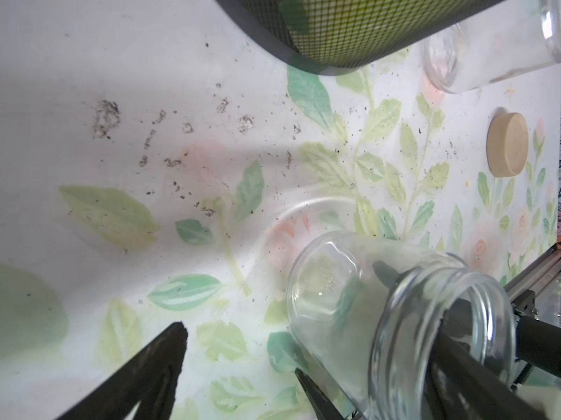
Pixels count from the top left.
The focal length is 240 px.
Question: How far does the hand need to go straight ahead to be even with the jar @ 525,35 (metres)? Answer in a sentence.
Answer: The axial distance from the jaws to the jar @ 525,35 is 0.150 metres.

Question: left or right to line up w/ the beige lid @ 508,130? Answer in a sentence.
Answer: Aligning the TCP with the beige lid @ 508,130 requires a shift to the right.

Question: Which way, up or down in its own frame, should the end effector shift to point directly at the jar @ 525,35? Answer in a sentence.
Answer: In the gripper frame, the vertical direction toward the jar @ 525,35 is up.

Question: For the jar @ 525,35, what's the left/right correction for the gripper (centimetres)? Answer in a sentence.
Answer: The arm's lateral step to align the jaws with the jar @ 525,35 is 16.8 centimetres right.

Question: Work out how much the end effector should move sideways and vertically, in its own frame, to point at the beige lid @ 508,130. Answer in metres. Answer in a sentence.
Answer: The in-plane displacement from the gripper axis to the beige lid @ 508,130 amounts to 0.269 metres right and 0.028 metres up.

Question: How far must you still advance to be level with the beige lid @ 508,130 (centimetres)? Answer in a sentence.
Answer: The approach depth from the fingertips to the beige lid @ 508,130 is about 25.4 centimetres.

